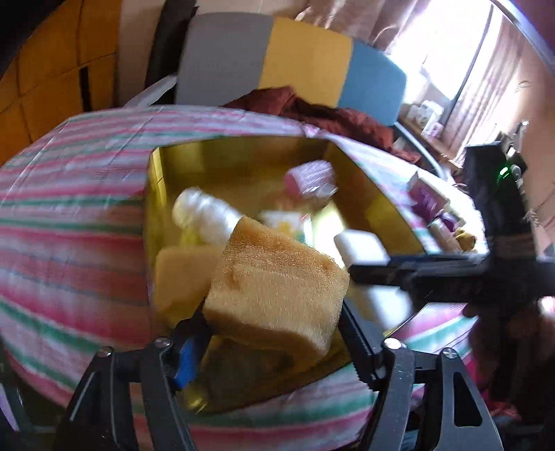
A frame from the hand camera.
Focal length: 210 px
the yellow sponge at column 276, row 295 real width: 6.5 cm
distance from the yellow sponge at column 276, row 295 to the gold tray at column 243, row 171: 23.3 cm
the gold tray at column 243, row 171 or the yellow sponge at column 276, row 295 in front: the yellow sponge
